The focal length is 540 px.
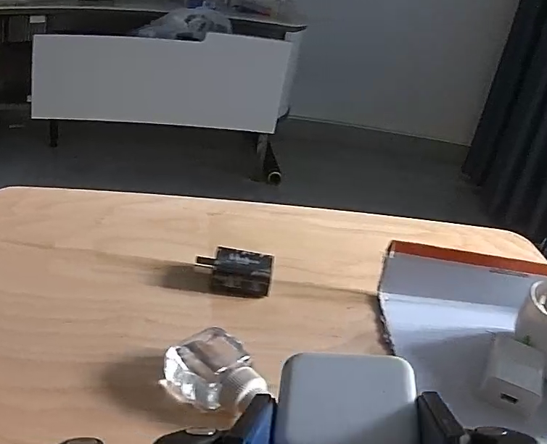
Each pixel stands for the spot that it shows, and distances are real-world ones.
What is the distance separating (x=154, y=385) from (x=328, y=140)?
4.951ft

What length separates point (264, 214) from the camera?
1.681 ft

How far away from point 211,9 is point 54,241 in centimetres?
94.4

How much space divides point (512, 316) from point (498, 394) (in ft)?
0.376

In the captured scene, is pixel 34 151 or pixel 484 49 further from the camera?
pixel 484 49

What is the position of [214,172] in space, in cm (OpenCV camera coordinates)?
(-15.8, -13.2, 144.4)

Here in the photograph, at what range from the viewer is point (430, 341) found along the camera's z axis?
37.4 cm

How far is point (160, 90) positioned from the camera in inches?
46.74

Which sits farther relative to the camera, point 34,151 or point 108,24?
point 34,151

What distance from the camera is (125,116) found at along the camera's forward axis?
1207 mm

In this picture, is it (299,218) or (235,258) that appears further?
(299,218)

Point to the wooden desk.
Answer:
(60, 311)

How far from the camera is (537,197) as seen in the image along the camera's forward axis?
1.378 m

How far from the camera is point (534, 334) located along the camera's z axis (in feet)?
1.151

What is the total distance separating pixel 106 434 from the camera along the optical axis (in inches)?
10.56

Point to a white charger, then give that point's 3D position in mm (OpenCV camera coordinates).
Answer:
[347, 405], at (19, 48, 136)

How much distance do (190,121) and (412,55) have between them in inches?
30.94

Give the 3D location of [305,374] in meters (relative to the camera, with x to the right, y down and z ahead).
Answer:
(0.009, 0.042, 0.146)

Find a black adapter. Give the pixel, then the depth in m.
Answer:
[238, 271], 0.392 m

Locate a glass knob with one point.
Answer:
(209, 376)

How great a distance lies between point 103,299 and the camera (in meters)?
0.370
